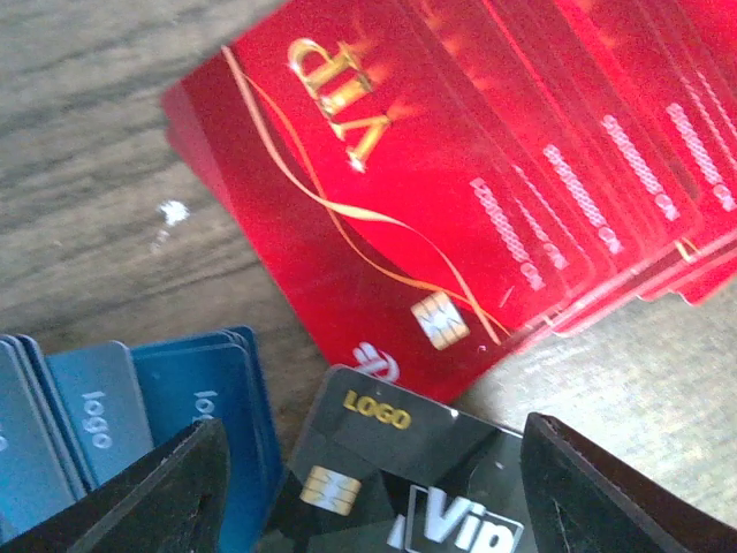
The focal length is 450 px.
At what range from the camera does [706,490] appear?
0.116 meters

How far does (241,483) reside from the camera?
0.099 m

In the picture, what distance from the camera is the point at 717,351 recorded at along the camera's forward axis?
0.379 ft

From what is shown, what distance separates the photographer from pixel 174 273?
0.100m

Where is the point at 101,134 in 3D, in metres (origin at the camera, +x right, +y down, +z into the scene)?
(-0.060, -0.032, 0.098)

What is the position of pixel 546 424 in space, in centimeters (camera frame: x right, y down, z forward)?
(3.3, 2.8, 8.6)

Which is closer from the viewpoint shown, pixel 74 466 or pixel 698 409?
pixel 74 466

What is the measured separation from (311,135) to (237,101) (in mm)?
18

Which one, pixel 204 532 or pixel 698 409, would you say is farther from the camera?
pixel 698 409

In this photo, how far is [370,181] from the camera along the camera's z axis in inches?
3.82

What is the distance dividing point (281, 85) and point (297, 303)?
0.154ft

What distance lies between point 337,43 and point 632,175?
0.070 meters

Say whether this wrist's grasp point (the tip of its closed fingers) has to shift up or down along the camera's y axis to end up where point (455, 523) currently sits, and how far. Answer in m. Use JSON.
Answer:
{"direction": "down", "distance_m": 0.022}

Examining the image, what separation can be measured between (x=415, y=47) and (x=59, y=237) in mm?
87

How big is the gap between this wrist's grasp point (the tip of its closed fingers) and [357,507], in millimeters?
18

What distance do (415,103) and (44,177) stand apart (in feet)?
0.268

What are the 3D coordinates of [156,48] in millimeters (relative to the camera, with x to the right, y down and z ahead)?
(-48, -51, 99)

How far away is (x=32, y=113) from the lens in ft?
0.317

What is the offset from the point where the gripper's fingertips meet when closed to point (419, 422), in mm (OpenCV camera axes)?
(10, -2, 8)

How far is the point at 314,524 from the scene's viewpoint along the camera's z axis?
100mm

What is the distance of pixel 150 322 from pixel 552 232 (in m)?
0.091

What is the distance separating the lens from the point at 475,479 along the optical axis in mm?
105

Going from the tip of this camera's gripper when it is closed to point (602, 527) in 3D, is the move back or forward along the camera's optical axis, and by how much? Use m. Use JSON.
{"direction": "back", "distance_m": 0.031}

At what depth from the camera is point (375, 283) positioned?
100mm
